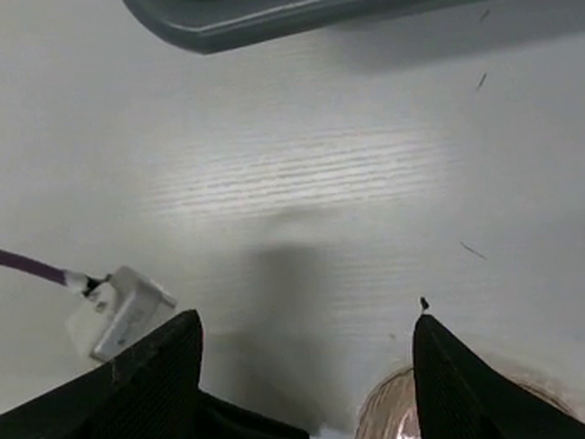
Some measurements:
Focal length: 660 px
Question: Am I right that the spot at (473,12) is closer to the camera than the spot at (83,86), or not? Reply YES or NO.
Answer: YES

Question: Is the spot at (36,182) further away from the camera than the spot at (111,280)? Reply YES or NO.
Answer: YES

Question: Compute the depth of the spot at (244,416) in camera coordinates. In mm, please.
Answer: About 395 mm

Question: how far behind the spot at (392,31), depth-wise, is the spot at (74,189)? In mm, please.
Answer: About 89 mm

